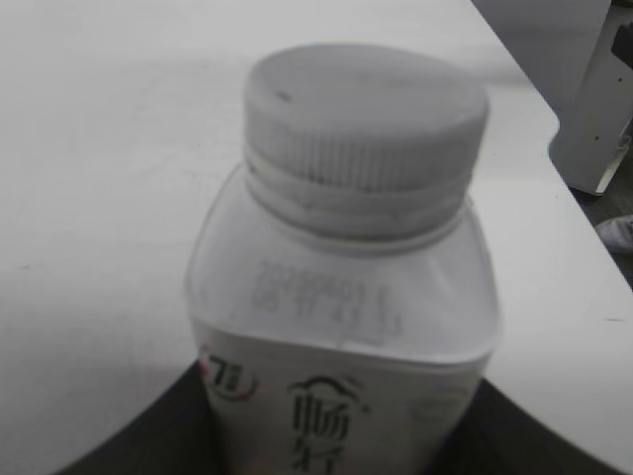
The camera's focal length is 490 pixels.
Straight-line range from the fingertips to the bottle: 1.7 inches.
